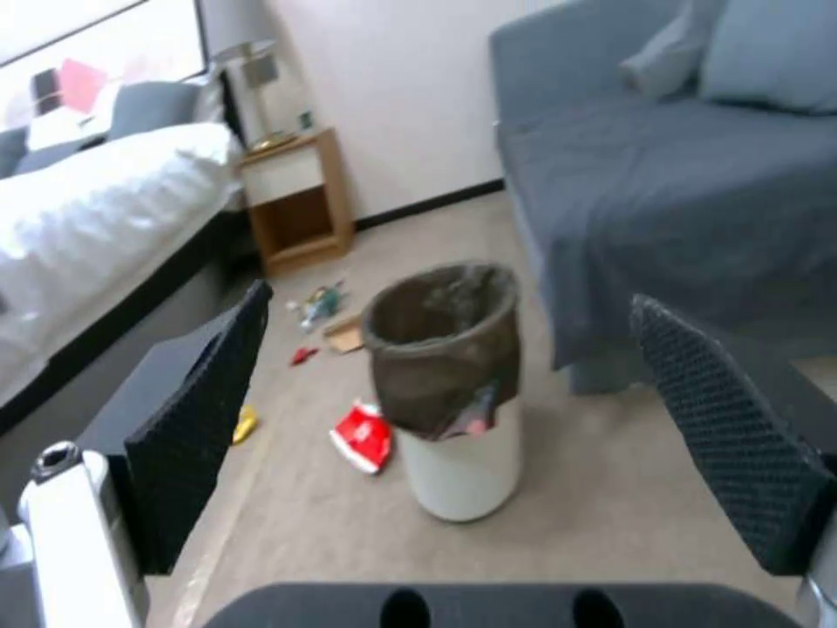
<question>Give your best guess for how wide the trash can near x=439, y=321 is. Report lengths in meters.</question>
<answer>0.205 m.</answer>
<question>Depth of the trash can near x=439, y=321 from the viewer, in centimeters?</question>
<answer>78.4 cm.</answer>
